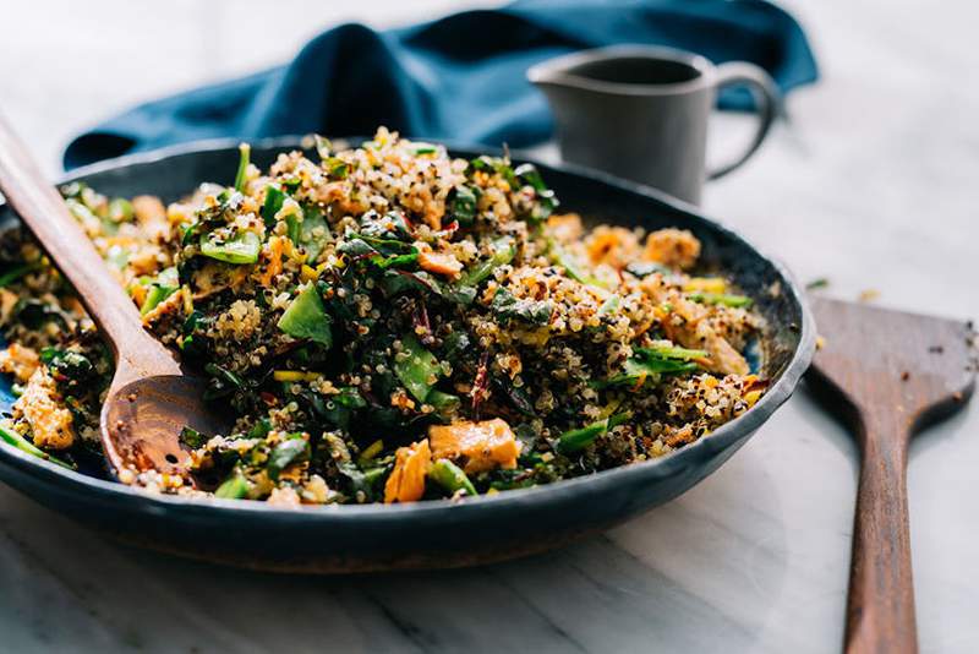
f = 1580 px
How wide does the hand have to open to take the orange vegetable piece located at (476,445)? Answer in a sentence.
The estimated width of the orange vegetable piece located at (476,445) is 1.6cm.
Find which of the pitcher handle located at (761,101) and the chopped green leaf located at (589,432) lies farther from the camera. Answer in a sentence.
Of the pair the pitcher handle located at (761,101) and the chopped green leaf located at (589,432), the one farther out is the pitcher handle.
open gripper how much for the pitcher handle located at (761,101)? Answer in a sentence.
Width-wise, the pitcher handle located at (761,101) comes in at 3.1cm.
